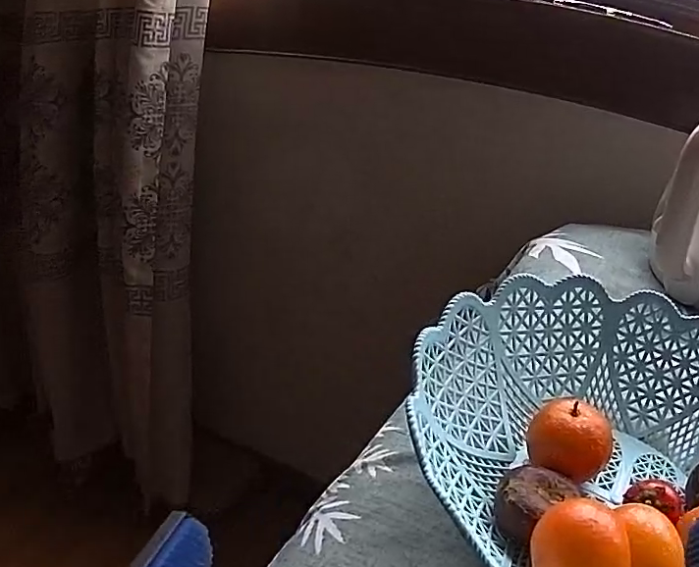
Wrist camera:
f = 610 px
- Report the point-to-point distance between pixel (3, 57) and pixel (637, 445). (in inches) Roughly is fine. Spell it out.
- Forty-eight inches
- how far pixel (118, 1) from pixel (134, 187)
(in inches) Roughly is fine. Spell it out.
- Eleven inches
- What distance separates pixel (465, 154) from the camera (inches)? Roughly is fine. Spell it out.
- Thirty inches
